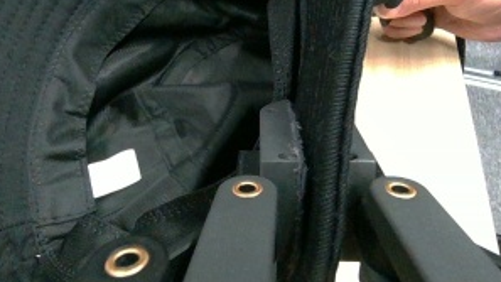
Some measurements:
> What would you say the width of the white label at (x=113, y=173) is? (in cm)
~2.8 cm
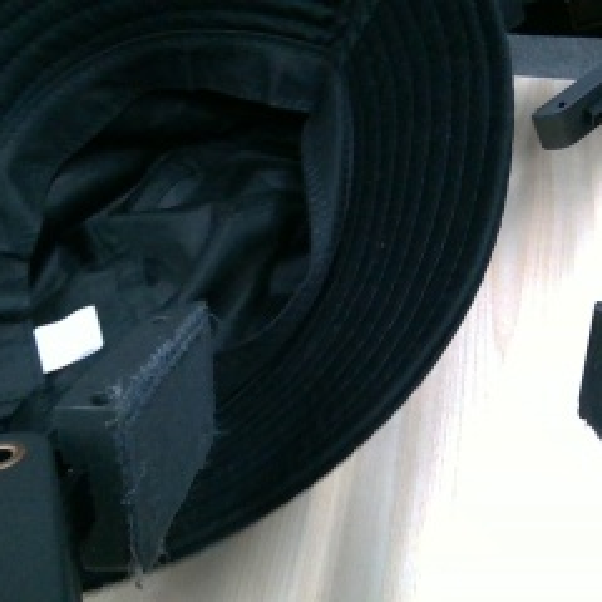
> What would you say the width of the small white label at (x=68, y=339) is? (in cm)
~3.0 cm
